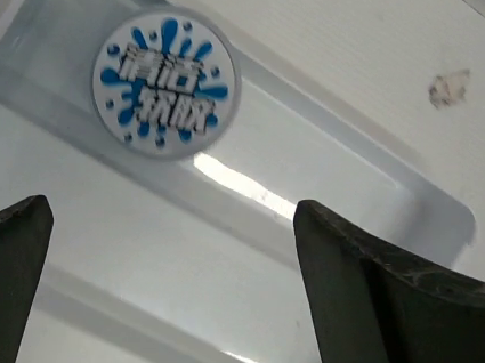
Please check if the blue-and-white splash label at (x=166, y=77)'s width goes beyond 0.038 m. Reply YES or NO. YES.
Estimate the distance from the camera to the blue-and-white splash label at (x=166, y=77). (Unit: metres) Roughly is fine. 0.18
